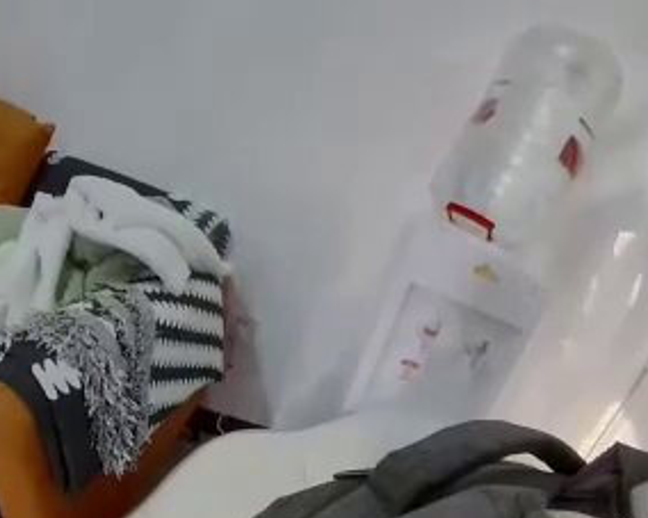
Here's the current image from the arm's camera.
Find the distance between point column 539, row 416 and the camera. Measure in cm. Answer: 87.8 cm.
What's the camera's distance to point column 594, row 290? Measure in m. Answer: 0.802 m.
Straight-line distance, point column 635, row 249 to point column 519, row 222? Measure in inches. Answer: 22.9 in.
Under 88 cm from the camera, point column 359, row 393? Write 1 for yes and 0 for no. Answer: 1
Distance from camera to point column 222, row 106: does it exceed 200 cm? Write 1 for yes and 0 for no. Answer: 0
